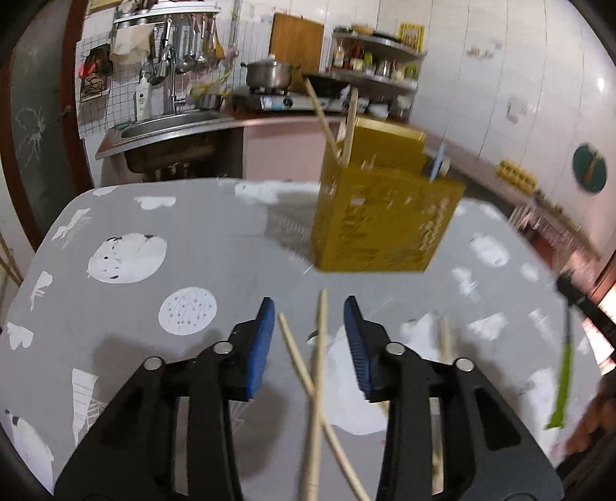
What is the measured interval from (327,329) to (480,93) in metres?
1.947

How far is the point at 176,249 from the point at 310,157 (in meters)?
1.172

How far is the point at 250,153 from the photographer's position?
1.008 meters

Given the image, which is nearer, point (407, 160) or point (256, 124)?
point (407, 160)

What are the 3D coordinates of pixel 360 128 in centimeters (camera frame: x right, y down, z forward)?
(6.0, -13.4, 24.5)

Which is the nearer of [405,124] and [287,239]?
[287,239]

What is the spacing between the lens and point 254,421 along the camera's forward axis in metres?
0.142

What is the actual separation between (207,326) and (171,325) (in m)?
0.037

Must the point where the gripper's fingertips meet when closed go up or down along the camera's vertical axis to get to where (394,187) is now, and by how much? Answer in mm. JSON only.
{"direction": "up", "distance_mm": 91}

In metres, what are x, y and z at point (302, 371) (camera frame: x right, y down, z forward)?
(-0.005, 0.106, 0.181)

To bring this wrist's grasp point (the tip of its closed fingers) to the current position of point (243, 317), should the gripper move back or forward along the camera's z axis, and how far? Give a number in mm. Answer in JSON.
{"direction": "forward", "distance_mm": 83}

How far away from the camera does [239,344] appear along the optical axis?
0.266 feet

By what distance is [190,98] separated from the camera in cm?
103.4

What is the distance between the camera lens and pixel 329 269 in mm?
276

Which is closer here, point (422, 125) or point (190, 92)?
point (190, 92)

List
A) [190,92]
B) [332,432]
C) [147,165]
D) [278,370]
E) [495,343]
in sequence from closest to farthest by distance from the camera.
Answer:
[332,432], [278,370], [495,343], [147,165], [190,92]

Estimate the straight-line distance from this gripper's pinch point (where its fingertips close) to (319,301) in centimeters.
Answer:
11.5

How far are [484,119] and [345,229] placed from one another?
5.954 ft

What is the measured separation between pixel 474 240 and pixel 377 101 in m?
1.835

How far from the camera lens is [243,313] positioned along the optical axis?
0.711 ft

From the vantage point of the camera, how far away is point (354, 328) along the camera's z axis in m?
0.094

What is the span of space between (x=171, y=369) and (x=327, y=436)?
0.140 m

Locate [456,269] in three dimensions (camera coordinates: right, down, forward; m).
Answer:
(0.225, 0.037, 0.309)

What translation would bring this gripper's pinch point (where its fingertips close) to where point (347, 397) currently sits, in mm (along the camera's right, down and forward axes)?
(33, 91, 36)

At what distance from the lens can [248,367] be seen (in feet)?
0.230

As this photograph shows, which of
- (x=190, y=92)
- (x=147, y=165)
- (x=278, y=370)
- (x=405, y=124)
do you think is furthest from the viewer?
(x=405, y=124)

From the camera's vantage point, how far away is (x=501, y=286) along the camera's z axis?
0.959 feet
